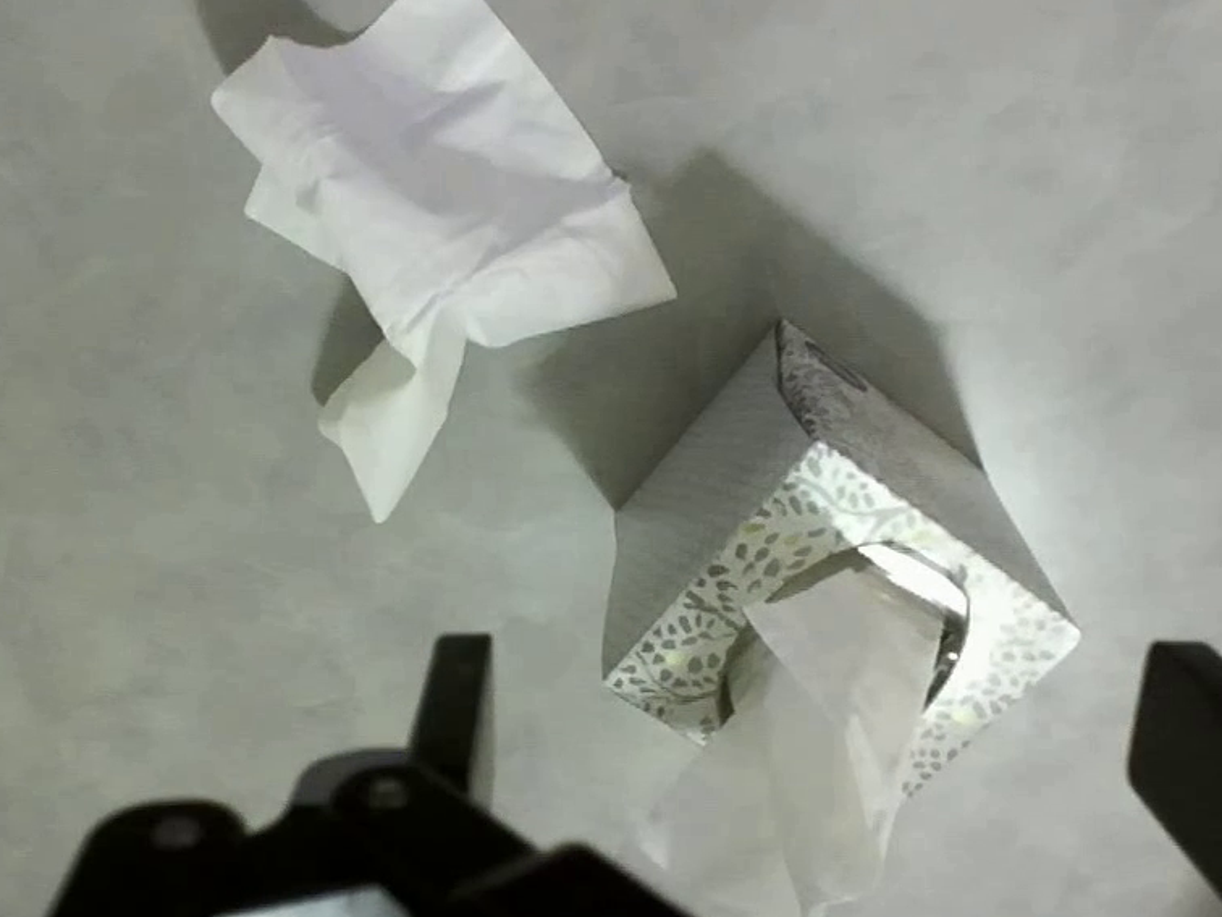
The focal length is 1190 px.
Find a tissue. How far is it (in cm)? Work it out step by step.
Location: (440, 186)
Edges: (266, 44), (496, 346)
Apparent span = √((496 - 266)² + (346 - 44)²) = 380 px
Physical span ≈ 12.6 cm
Depth = focal length × physical span / apparent span = 1190 × 12.6 / 380 = 39.5 cm
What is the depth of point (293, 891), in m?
0.110
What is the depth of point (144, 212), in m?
0.472
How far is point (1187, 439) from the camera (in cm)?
48.0
